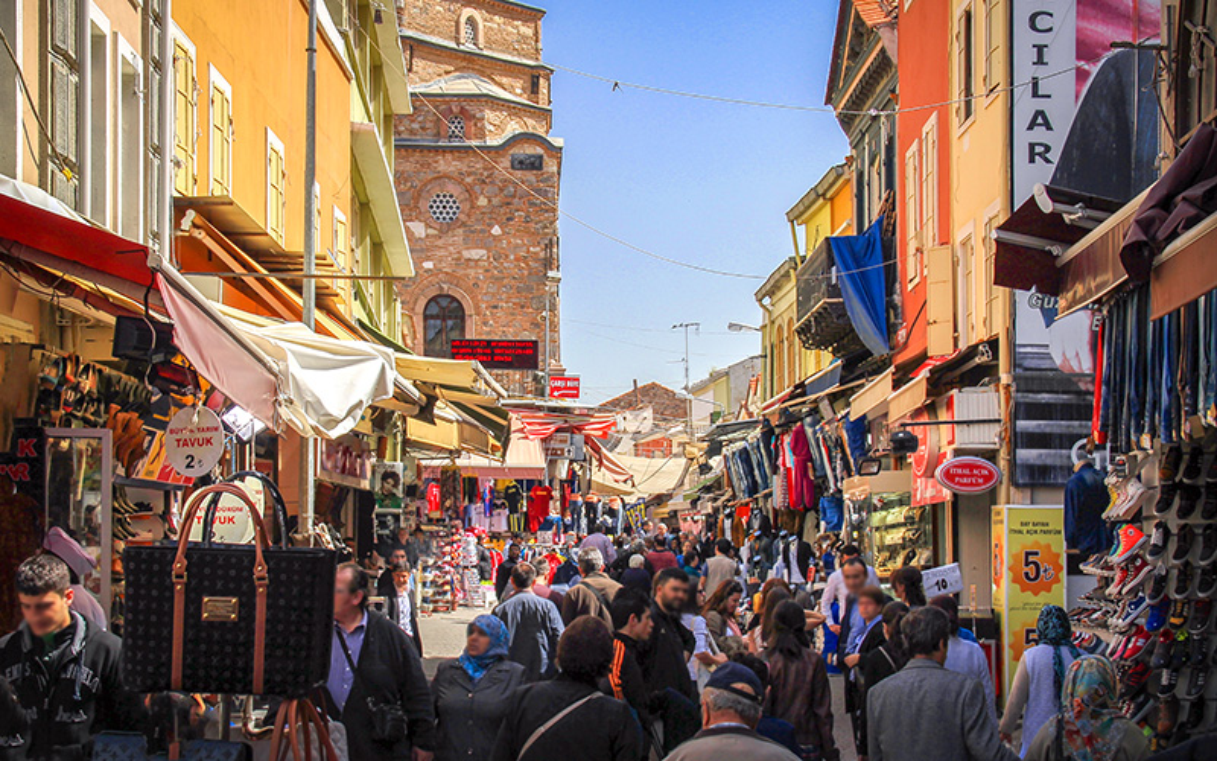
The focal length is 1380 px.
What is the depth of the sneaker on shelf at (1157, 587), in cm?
742.6
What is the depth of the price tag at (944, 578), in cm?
1021.9
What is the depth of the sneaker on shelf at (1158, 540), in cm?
749.2
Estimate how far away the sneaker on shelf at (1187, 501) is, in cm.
732.4
